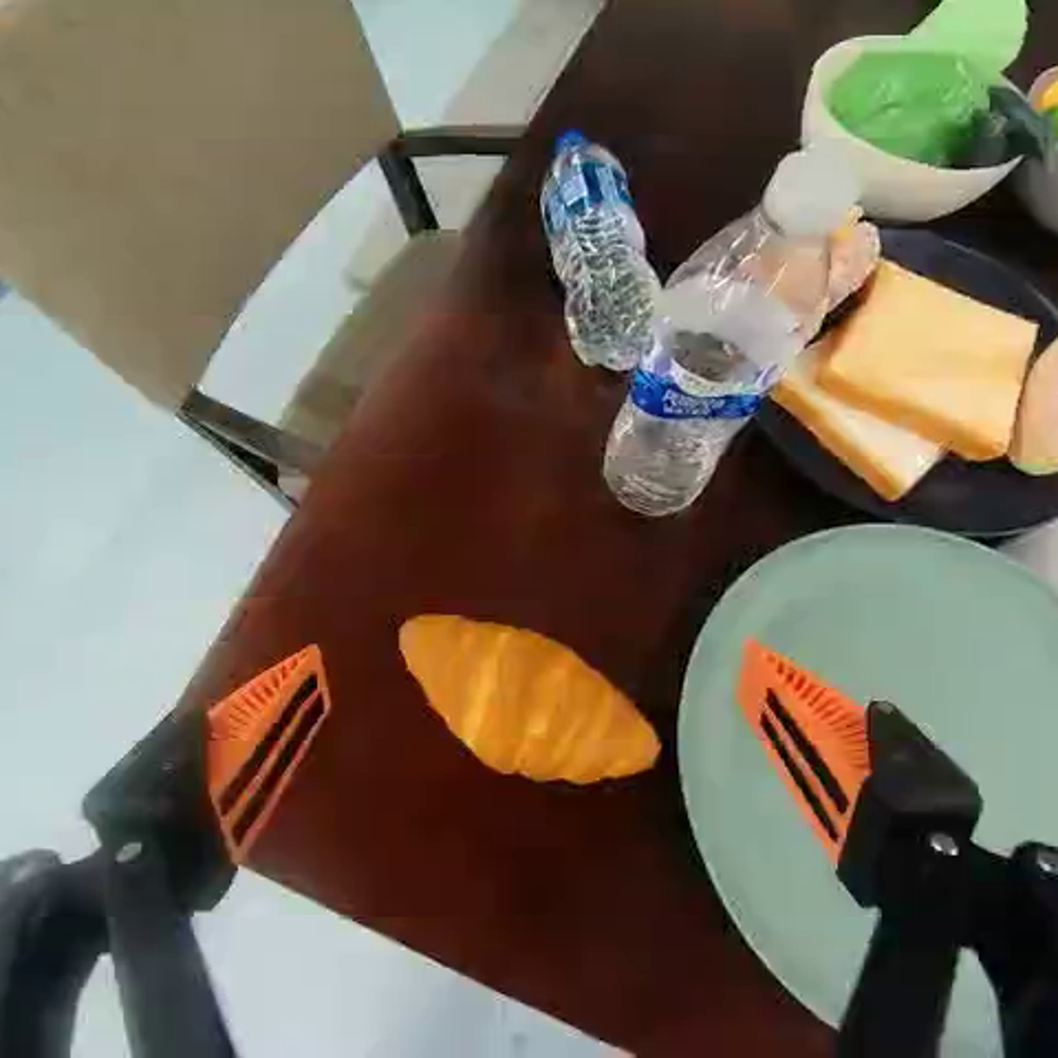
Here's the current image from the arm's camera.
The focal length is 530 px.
Comparing the black plate at column 986, row 501 with the golden croissant, the nearer to the camera is the golden croissant.
The range from the camera to the round green plate at column 1041, row 662 is 29 cm.
The estimate for the length of the golden croissant is 13 cm.
The span of the golden croissant from edge to edge is 7 cm.
